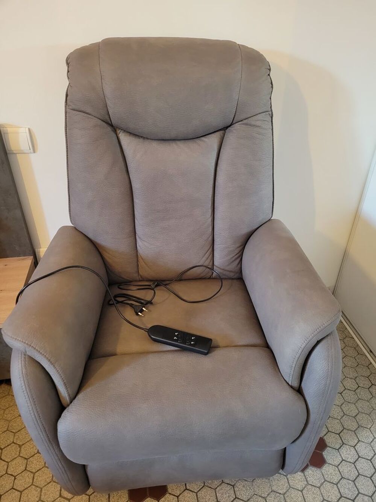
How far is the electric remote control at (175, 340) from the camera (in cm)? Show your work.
Edge pixels: (147, 330), (211, 348)
Real size across the view ≈ 16.5 cm
Size in the image = √((211 − 147)² + (348 − 330)²) = 66 px
Focal length ≈ 380 px
Distance = focal length × real size / size in the image = 380 × 16.5 / 66 = 95.0 cm
